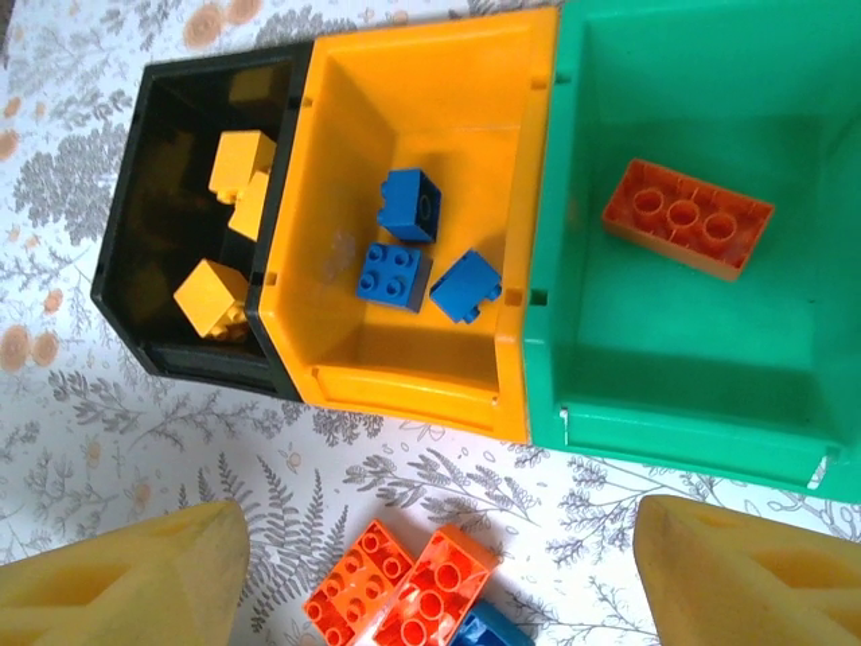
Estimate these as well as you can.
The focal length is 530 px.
Question: The camera is staying still. Which way should the green container @ [665, 364] move so it's centred from side to side in the photo?
Answer: left

Question: Should the gripper translate right or left in the image frame to increase separation from the blue brick @ [408, 216]?
Answer: right

Question: Which way across the photo must the yellow-orange bin @ [444, 100] be dragged so that it reaches the green container @ [665, 364]? Answer right or left.
Answer: right

Question: In the picture, does the path from the yellow-orange bin @ [444, 100] to the blue brick @ [408, 216] go down or up?
Answer: down

Question: Picture-wise, does getting the green container @ [665, 364] to the blue brick @ [408, 216] require moving it down or up?
Answer: up

